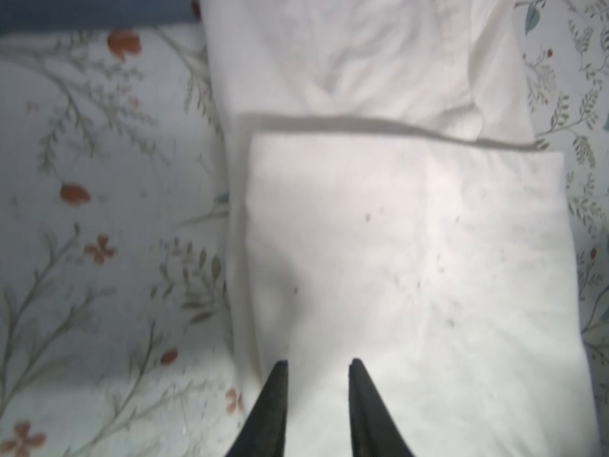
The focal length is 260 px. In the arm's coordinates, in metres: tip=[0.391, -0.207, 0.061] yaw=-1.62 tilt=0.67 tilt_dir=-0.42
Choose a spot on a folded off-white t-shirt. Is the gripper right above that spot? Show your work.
Folded off-white t-shirt: pixel (407, 258)
Spot straight below the gripper: (291, 344)
Gap right in the picture ~ 0.056 m
Gap up in the picture ~ 0.042 m
Picture right, in the arm's axes = (cos(yaw), sin(yaw)) = (cos(-1.62), sin(-1.62)) = (-0.049, -0.999)
Picture up, in the arm's axes = (-sin(yaw), cos(yaw)) = (0.999, -0.049)
Move = gap right * picture right + gap up * picture up = 0.056 * (-0.049, -0.999) + 0.042 * (0.999, -0.049) = (0.039, -0.058) m
Goal = tip + move = (0.391, -0.207) + (0.039, -0.058) = (0.430, -0.265) m
Distance to move = sqrt(0.039**2 + (-0.058)**2) = 0.070 m
Lined up (within 0.02 m)? 0.070 >= 0.02, so no
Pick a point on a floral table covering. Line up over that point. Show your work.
Floral table covering: pixel (70, 198)
Spot straight below the gripper: (291, 344)
Gap right in the picture ~ -0.103 m
Gap up in the picture ~ 0.067 m
Picture right, in the arm's axes = (cos(yaw), sin(yaw)) = (cos(-1.62), sin(-1.62)) = (-0.049, -0.999)
Picture up, in the arm's axes = (-sin(yaw), cos(yaw)) = (0.999, -0.049)
Move = gap right * picture right + gap up * picture up = -0.103 * (-0.049, -0.999) + 0.067 * (0.999, -0.049) = (0.072, 0.100) m
Goal = tip + move = (0.391, -0.207) + (0.072, 0.100) = (0.463, -0.107) m
Distance to move = sqrt(0.072**2 + 0.100**2) = 0.123 m
Lined up already (within 0.02 m)? 0.123 >= 0.02, so no
